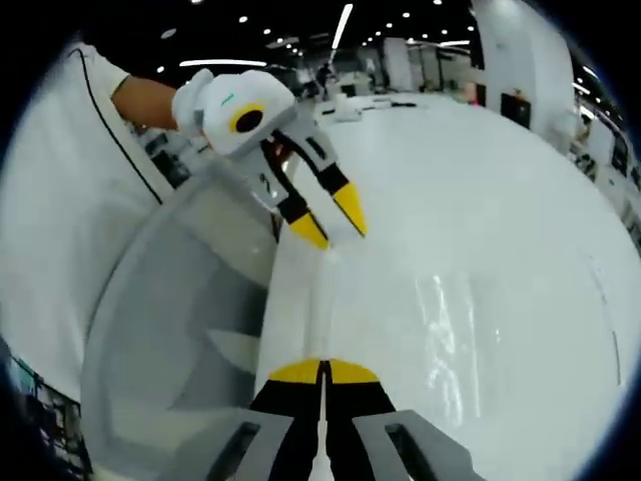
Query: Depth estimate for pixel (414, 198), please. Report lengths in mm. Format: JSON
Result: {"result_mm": 333}
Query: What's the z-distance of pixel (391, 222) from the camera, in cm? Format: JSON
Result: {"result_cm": 30.7}
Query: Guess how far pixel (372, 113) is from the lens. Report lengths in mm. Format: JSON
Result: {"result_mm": 802}
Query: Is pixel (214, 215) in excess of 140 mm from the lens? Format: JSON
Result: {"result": true}
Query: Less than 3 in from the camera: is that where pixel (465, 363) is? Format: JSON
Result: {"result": false}
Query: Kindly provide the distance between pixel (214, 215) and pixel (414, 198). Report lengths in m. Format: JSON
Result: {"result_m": 0.334}
